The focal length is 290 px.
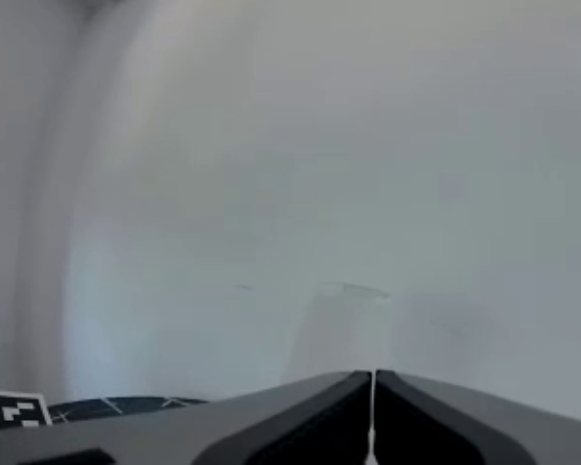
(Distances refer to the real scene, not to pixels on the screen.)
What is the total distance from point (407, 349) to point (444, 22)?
30.29 inches

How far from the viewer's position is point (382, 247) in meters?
0.570

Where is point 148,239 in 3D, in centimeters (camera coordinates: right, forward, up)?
(-40.1, 83.5, -1.9)

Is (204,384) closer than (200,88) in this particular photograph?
Yes

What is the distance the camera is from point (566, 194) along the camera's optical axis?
1.368ft

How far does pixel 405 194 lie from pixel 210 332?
564 mm

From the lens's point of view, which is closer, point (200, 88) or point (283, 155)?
point (283, 155)

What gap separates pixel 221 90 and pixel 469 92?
0.633 m

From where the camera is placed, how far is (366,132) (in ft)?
1.976

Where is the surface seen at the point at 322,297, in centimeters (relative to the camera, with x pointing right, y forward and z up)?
(6.4, 61.4, -13.8)

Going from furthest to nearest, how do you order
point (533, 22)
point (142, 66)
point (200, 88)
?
point (142, 66)
point (200, 88)
point (533, 22)

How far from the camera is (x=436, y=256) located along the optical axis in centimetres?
52.4

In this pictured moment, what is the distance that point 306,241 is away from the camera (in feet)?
2.093

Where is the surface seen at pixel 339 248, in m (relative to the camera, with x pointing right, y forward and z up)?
(0.101, 0.607, -0.035)

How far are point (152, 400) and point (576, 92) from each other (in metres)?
1.214

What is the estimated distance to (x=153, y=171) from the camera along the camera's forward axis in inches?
33.45

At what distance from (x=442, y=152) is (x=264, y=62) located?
1.698ft

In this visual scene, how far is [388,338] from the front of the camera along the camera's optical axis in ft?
1.809

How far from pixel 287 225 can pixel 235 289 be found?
0.197 meters

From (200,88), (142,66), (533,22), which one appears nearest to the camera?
(533,22)

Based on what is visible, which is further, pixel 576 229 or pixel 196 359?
pixel 196 359

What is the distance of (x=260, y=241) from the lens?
684mm

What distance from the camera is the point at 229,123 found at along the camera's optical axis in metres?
0.753
